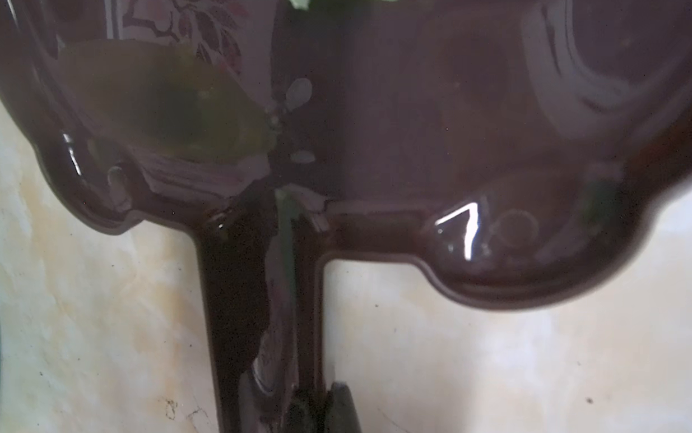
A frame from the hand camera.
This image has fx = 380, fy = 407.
Question: Distance from point (412, 289) to point (502, 111)? (Unit: cm) No need to be exact.
Answer: 4cm

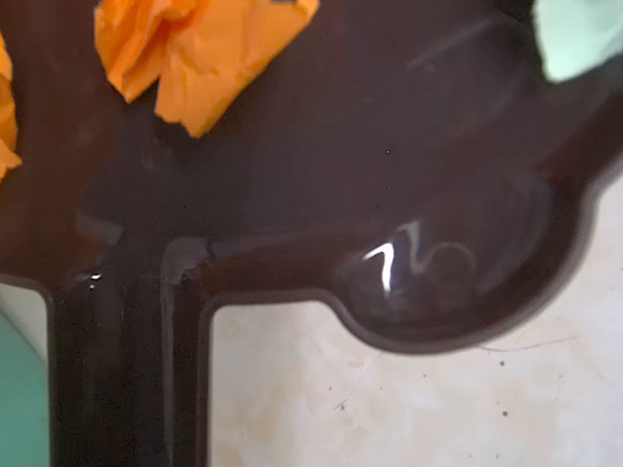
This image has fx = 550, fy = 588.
Question: Distance from point (521, 368) to point (171, 116)? (Unit: cm) No need to be exact.
Answer: 18cm

